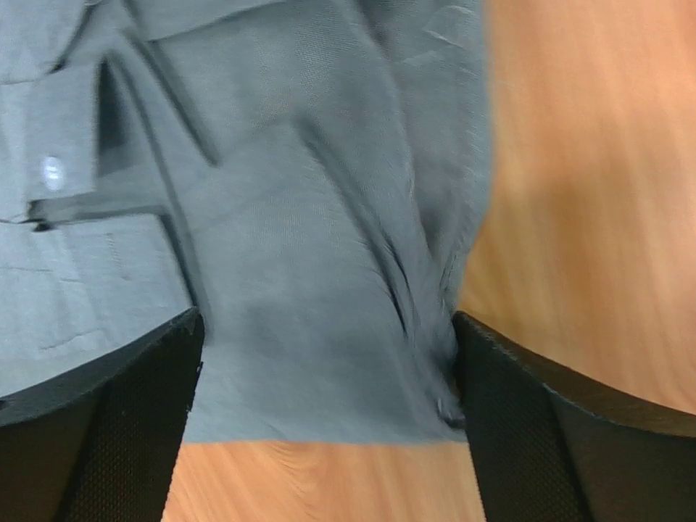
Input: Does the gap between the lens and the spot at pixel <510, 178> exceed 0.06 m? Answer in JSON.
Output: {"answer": true}
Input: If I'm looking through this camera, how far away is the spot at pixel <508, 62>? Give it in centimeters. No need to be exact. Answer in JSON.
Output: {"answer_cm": 12}
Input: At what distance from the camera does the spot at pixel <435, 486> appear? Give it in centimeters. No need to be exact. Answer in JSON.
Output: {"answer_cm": 17}
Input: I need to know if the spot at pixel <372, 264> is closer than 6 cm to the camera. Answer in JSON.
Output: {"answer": false}
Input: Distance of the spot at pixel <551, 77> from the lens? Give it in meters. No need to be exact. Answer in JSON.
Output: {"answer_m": 0.12}
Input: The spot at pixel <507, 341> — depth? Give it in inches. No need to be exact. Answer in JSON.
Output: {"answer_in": 5}
